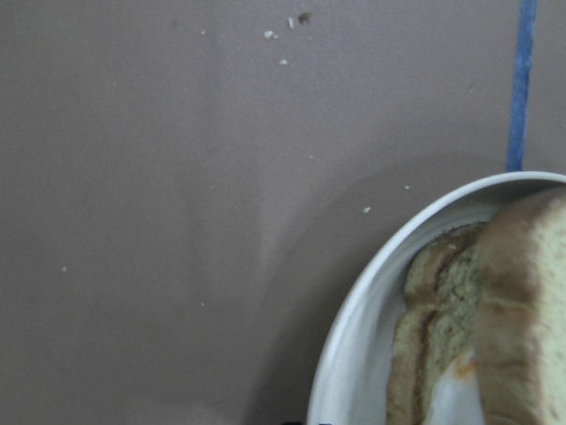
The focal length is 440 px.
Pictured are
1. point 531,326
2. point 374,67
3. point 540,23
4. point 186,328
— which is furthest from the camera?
point 540,23

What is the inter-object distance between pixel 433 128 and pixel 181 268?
121mm

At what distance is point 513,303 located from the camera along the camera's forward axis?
0.456 ft

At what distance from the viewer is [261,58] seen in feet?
0.543

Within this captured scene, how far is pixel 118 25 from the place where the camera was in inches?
5.84

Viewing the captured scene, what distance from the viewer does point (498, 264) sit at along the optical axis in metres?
0.144

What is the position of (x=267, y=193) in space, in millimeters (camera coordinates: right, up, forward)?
(-6, 7, 166)

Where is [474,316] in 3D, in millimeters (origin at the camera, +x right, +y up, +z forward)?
(64, -35, 147)

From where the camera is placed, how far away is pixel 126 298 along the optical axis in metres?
0.149

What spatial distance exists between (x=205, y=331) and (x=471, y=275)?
0.095 m

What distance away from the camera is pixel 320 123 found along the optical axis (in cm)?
17.4

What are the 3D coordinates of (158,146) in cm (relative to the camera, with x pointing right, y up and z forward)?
(-4.4, 2.3, 15.2)

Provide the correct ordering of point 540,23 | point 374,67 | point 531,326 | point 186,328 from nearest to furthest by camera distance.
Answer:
point 531,326, point 186,328, point 374,67, point 540,23

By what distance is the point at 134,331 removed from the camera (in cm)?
15.0

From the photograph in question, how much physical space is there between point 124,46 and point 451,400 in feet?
0.531

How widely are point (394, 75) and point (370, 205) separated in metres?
0.056

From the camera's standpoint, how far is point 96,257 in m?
0.146

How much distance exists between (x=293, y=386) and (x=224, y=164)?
0.089 m

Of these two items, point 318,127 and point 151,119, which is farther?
point 318,127

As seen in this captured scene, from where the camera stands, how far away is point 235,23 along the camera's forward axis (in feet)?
0.531

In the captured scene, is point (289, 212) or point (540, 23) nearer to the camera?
point (289, 212)

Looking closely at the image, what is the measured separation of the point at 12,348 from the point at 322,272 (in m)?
0.109

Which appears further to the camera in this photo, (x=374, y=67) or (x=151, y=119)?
(x=374, y=67)
